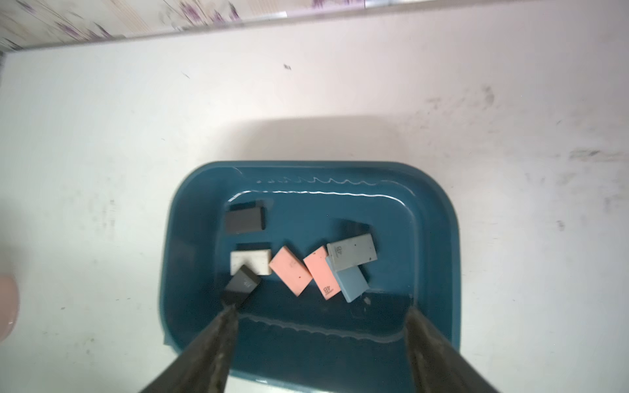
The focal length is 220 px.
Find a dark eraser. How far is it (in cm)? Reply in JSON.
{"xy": [243, 221], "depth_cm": 24.7}
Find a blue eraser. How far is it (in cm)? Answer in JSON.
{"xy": [350, 279], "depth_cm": 21.2}
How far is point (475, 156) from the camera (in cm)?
21.9
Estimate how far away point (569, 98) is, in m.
0.209
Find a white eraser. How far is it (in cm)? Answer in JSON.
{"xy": [256, 258], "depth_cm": 23.9}
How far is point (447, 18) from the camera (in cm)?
24.1
